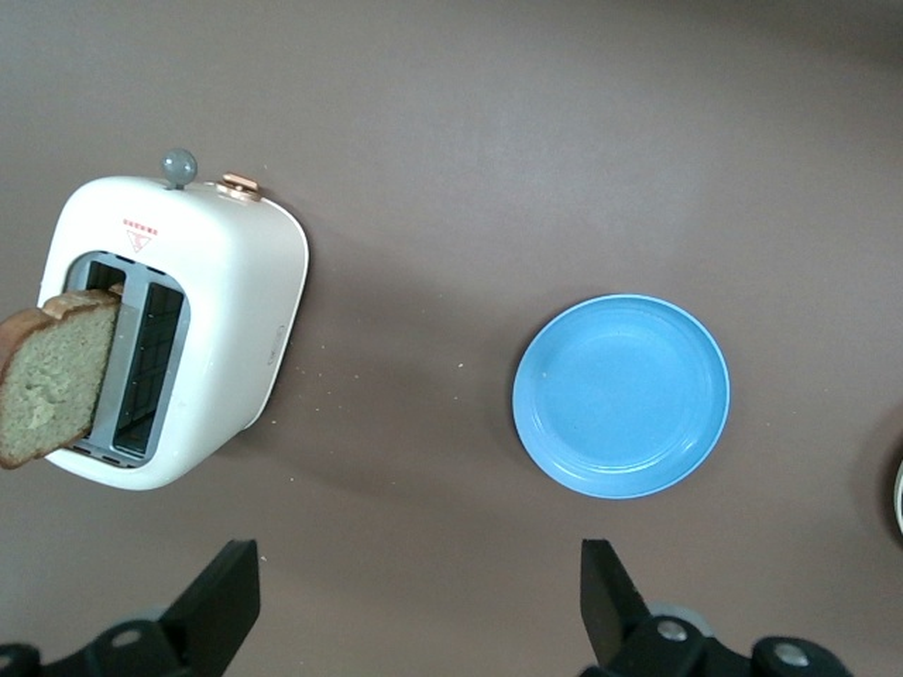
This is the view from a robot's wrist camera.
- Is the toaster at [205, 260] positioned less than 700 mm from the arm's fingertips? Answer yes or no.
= Yes.
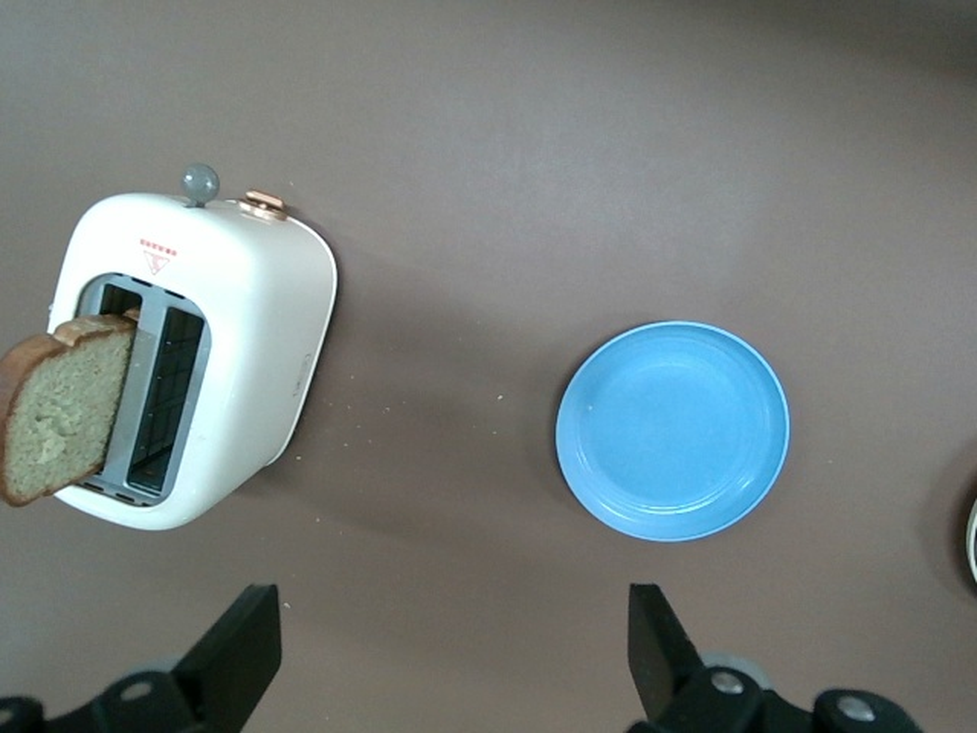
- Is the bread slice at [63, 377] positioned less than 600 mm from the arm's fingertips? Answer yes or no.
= Yes.
